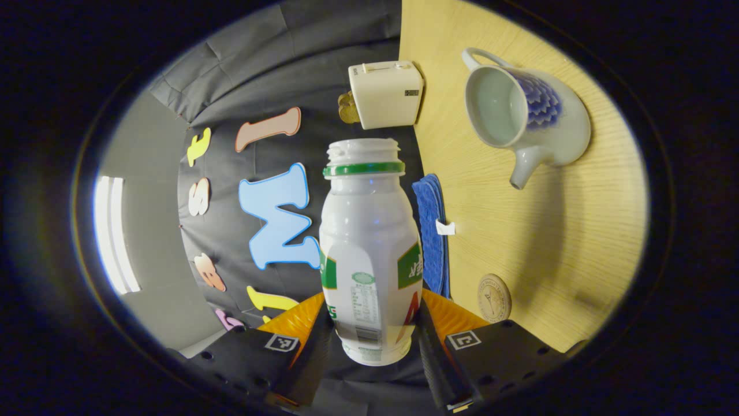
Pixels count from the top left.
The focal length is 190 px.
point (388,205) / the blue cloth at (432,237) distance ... 16 inches
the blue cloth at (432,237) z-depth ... 18 inches
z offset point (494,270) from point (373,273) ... 5 inches
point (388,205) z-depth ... 3 inches
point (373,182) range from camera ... 3 inches
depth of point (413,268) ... 3 inches
